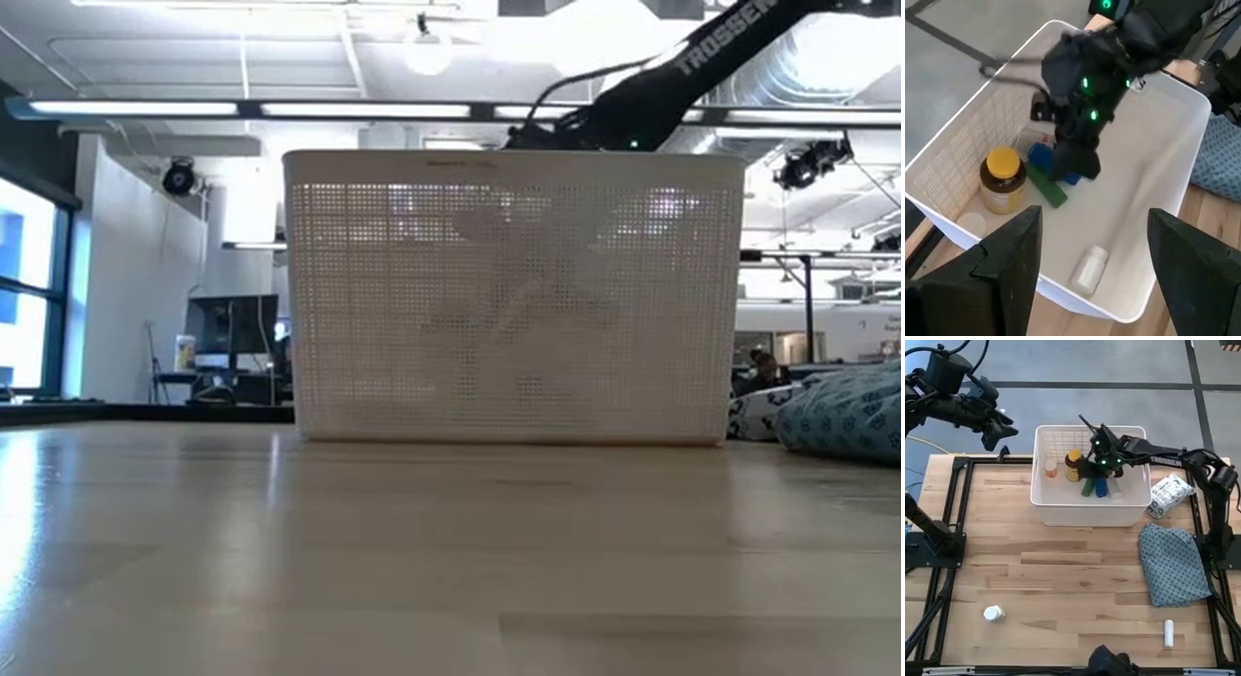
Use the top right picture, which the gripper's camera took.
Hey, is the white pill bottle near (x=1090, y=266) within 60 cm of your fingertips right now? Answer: yes
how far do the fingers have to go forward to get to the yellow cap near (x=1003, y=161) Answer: ~32.8 cm
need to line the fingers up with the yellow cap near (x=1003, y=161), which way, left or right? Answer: left
